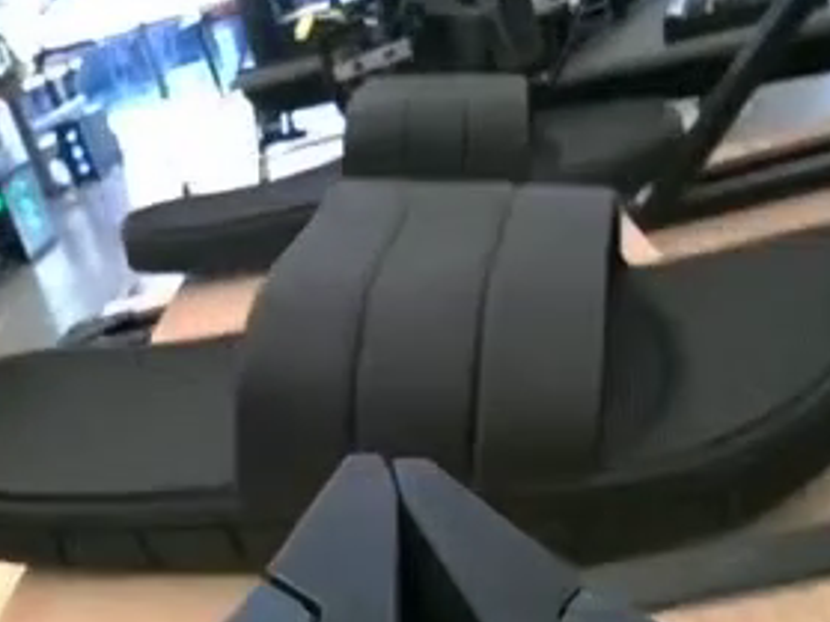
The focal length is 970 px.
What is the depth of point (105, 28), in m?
4.95
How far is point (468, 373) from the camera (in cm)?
18.8
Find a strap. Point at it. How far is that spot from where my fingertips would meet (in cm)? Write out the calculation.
Where the fingertips would meet: pixel (392, 491), depth ≈ 11.0 cm
Strap: pixel (435, 123), depth ≈ 38.4 cm
Ahead = object depth - fingertip depth = 38.4 - 11.0 = 27.4 cm
Right of the fingertips ≈ 4.3 cm
Down from the fingertips ≈ -9.8 cm
Total distance = √(ahead² + right² + down²) = √(27.4² + 4.3² + (-9.8)²) = 29.4 cm
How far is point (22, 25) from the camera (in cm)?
497.2
